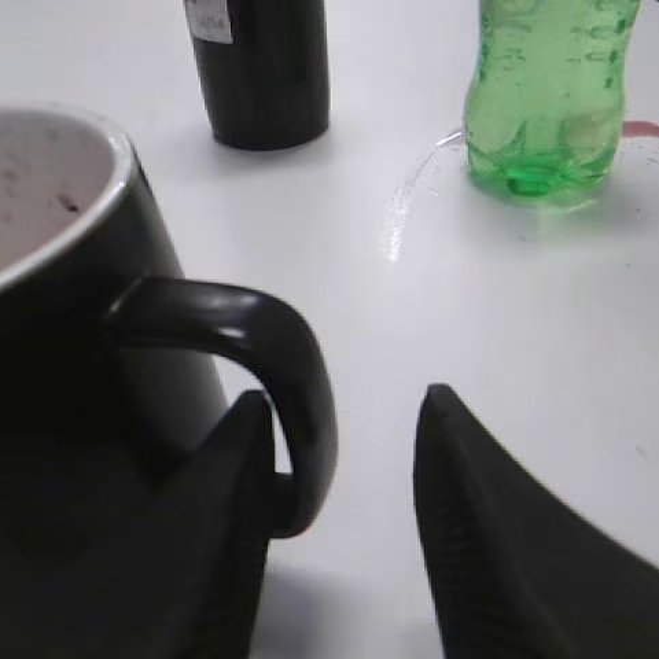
In image space from the wrist cam, does the gripper go up or down toward the small red spill at x=658, y=131?
up
To get my fingers lined up with the small red spill at x=658, y=131, which way and how far do I move sideways?
13.7 cm to the right
Work out how far the small red spill at x=658, y=131 is from the camera's viewpoint.
28.9 cm
In which direction and by how much should the end effector translate sideways to align with the mug at x=22, y=315?
4.4 cm to the left
